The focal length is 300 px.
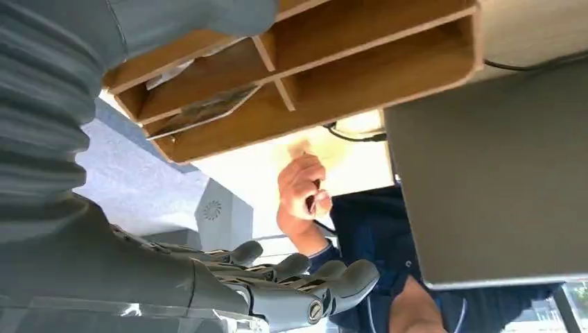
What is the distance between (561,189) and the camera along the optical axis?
0.19 meters

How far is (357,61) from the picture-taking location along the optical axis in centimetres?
17.9

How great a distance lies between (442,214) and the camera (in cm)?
20.8

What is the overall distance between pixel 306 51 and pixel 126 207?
301.8 centimetres

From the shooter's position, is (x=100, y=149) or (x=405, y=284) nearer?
(x=405, y=284)

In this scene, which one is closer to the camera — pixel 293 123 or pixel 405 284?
pixel 293 123

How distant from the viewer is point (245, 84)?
0.548 feet

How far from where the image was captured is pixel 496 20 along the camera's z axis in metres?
0.27

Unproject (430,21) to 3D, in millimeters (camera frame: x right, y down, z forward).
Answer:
(62, -68, 136)

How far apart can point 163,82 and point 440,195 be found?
21.2cm

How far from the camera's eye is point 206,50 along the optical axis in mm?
160

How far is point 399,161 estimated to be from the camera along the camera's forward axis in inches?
10.57

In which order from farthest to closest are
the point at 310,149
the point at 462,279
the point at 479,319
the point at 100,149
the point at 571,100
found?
the point at 100,149
the point at 479,319
the point at 310,149
the point at 571,100
the point at 462,279

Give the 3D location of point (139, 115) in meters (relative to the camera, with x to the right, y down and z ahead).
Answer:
(-0.101, -0.035, 0.195)

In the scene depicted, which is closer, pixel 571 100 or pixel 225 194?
pixel 571 100

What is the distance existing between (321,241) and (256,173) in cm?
25.9

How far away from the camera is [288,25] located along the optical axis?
179 mm

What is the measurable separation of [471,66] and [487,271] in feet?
0.37

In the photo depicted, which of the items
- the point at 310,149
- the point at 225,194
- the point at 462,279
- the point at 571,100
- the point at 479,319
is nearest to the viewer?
the point at 462,279

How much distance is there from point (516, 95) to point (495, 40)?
58 mm

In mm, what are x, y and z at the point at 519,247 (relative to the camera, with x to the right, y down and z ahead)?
(130, 45, 172)

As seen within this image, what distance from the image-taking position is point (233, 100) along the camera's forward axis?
160 mm

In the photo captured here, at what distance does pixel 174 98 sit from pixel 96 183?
2.55 metres
